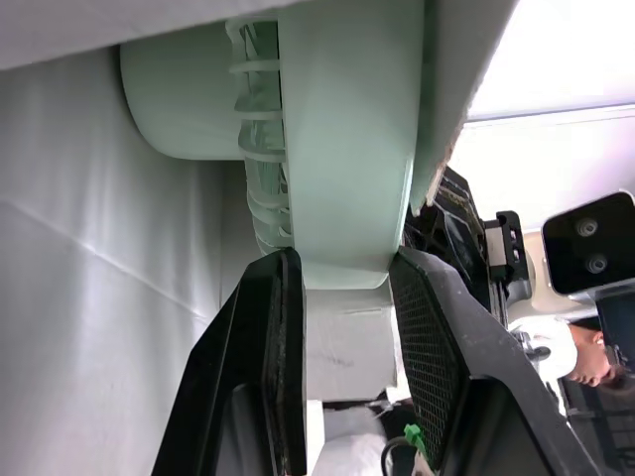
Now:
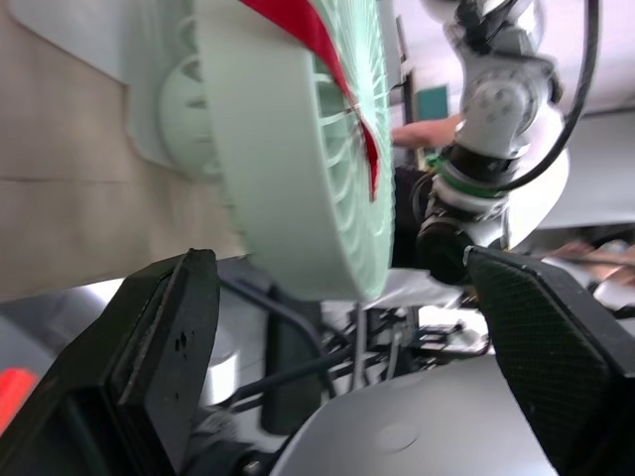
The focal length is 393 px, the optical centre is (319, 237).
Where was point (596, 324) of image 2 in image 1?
on the gripper
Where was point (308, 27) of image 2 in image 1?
moved
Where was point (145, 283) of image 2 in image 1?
on the gripper
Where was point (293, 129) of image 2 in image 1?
moved
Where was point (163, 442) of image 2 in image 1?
on the gripper
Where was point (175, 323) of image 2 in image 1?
on the gripper
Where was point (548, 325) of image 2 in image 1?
on the gripper
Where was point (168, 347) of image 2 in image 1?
on the gripper
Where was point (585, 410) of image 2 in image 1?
on the gripper
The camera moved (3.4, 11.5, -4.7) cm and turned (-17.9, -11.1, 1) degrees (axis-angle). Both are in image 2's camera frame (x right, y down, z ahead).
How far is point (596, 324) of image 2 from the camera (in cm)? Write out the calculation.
In image 1: it moves with the camera, so can't triangulate
Depth by eye ≈ 6.4 cm
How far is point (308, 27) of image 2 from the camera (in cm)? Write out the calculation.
In image 1: it moved, so can't triangulate
Depth by eye ≈ 7.1 cm
